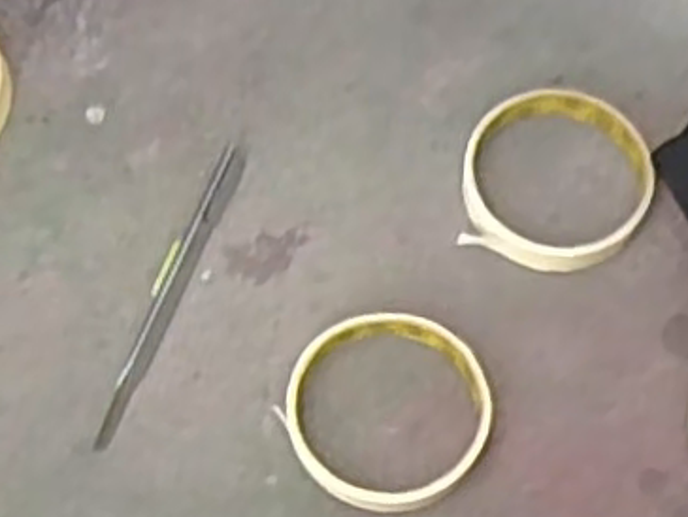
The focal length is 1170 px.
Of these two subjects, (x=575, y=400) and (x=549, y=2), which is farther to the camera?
(x=549, y=2)

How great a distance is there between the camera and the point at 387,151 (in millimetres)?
558

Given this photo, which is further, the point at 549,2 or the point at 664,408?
the point at 549,2

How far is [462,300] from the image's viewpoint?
527 mm

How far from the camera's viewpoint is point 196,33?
583mm

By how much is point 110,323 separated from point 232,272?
60 millimetres

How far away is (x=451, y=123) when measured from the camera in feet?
1.846

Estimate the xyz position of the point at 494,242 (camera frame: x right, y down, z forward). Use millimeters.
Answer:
(67, -7, 523)

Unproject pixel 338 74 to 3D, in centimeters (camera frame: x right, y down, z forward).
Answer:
(-0.3, -8.8, 56.7)

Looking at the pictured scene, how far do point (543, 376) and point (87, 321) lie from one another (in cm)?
20.5

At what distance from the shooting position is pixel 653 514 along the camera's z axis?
48.8 cm

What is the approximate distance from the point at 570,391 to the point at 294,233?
5.63 inches

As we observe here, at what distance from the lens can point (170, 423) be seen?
507 mm

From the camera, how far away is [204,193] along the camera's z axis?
540mm

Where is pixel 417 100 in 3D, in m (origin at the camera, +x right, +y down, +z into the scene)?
(0.036, -0.076, 0.572)

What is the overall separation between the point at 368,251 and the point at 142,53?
6.05 inches

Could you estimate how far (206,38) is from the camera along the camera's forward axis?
0.580 metres

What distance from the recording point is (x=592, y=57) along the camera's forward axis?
1.884ft

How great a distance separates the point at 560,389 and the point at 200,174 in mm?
190

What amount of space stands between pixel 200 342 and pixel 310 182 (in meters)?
0.092

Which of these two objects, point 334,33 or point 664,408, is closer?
point 664,408
